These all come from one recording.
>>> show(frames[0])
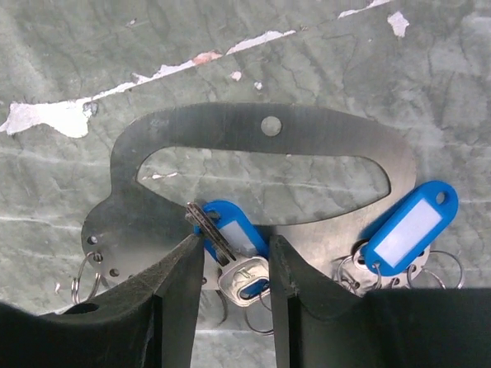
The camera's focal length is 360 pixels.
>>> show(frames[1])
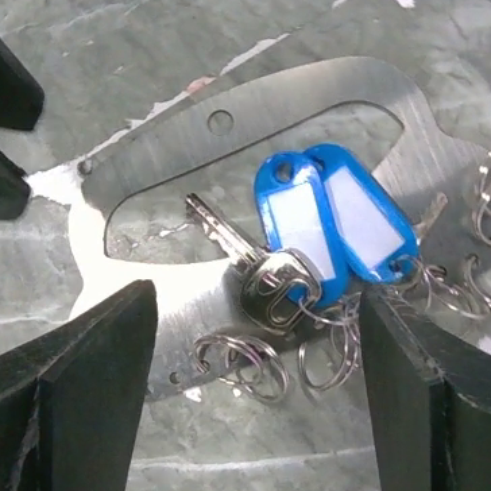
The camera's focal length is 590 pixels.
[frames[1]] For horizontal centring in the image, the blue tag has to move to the left.
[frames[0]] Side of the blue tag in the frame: right.
